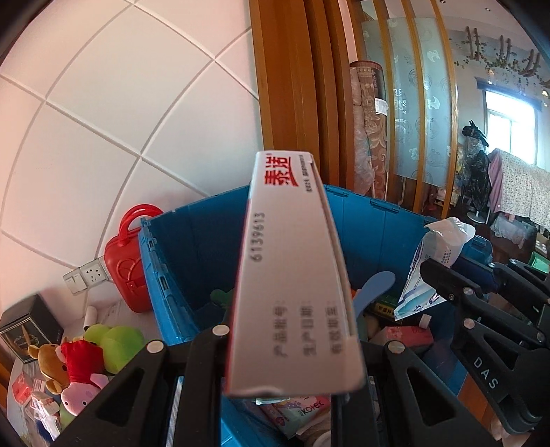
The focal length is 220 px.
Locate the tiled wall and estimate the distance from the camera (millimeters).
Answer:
[110, 113], 415 millimeters

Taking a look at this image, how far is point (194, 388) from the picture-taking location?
4.7 centimetres

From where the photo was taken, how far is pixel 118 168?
487mm

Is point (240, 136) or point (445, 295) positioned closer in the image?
point (445, 295)

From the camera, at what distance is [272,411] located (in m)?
0.171

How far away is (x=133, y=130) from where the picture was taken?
48.1 cm

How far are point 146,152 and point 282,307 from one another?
647mm

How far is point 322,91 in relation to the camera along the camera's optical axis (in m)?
0.696

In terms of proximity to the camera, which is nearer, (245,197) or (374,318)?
(374,318)

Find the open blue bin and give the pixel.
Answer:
[176, 250]

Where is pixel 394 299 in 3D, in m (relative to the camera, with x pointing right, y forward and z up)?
(0.233, 0.352, -0.144)

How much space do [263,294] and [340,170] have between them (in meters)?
0.946

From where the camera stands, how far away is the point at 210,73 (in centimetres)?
56.2

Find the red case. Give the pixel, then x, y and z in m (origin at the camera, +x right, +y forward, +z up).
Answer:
(129, 264), at (-0.370, 0.449, -0.099)

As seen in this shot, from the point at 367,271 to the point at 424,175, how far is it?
960mm

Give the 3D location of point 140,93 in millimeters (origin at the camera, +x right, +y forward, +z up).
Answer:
(-389, 452, 388)

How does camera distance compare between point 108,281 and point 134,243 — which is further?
point 108,281

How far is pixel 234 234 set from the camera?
1.812 ft

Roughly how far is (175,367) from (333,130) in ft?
2.906

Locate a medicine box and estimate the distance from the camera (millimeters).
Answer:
[292, 264], 80 millimeters

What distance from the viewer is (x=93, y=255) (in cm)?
48.6
